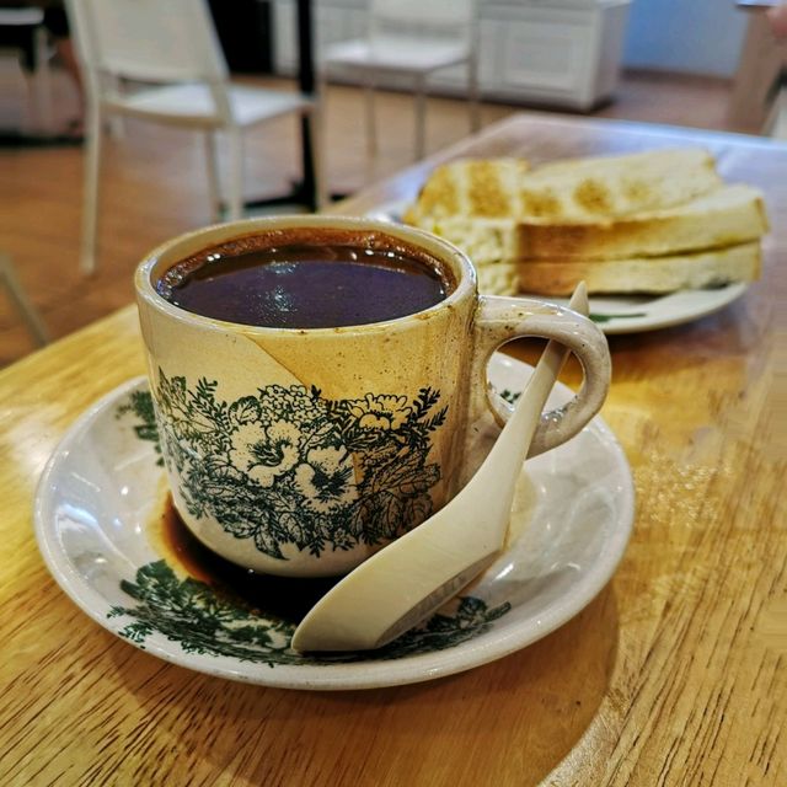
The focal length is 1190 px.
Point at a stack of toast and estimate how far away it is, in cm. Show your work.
Position in the image: (597, 223)
Opposite edges: (405, 215), (766, 230)
Size in the image = √((766 - 405)² + (230 - 215)²) = 361 px
Physical size ≈ 13.6 cm
Distance from the camera = focal length · physical size / size in the image = 1190 · 13.6 / 361 = 44.8 cm
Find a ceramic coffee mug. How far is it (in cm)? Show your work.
Position in the image: (335, 408)
Opposite edges: (161, 442), (608, 353)
Size in the image = √((608 - 161)² + (442 - 353)²) = 456 px
Physical size ≈ 10.8 cm
Distance from the camera = focal length · physical size / size in the image = 1190 · 10.8 / 456 = 28.2 cm
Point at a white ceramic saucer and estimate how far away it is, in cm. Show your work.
Position in the image: (252, 644)
Opposite edges: (41, 546), (616, 561)
Size in the image = √((616 - 41)² + (561 - 546)²) = 575 px
Physical size ≈ 14.2 cm
Distance from the camera = focal length · physical size / size in the image = 1190 · 14.2 / 575 = 29.4 cm
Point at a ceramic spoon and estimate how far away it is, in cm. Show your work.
Position in the image: (439, 537)
Opposite edges: (343, 648), (587, 294)
Size in the image = √((587 - 343)² + (648 - 294)²) = 430 px
Physical size ≈ 9.8 cm
Distance from the camera = focal length · physical size / size in the image = 1190 · 9.8 / 430 = 27.1 cm
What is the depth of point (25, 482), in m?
0.333
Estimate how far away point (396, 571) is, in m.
0.265
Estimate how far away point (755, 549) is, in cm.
31.8
